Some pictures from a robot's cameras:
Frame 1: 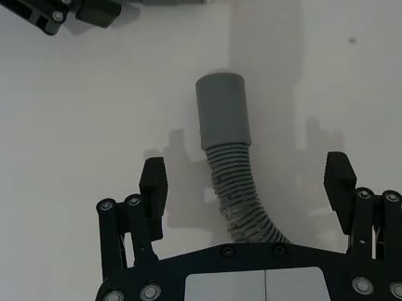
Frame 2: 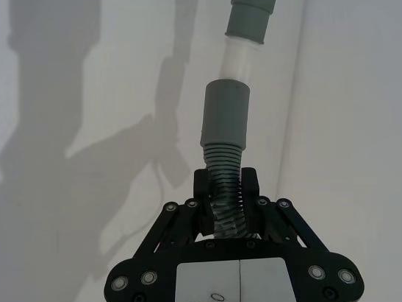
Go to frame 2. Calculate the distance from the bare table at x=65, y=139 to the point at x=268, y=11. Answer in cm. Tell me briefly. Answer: That's roughly 16.0 cm.
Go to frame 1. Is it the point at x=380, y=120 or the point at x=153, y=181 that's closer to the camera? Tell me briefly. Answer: The point at x=153, y=181 is closer to the camera.
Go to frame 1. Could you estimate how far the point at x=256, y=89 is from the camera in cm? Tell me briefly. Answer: The depth is 21.5 cm.
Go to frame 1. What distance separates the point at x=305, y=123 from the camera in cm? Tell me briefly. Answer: 21.0 cm, roughly.
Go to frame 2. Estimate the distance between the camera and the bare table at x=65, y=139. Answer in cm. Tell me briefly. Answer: Depth: 20.5 cm.
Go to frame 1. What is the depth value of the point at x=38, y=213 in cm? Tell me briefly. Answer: It's 20.6 cm away.
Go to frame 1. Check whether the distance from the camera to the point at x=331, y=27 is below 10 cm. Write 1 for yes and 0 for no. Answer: 0
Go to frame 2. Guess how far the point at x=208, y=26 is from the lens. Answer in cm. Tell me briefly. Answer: Roughly 26.8 cm.
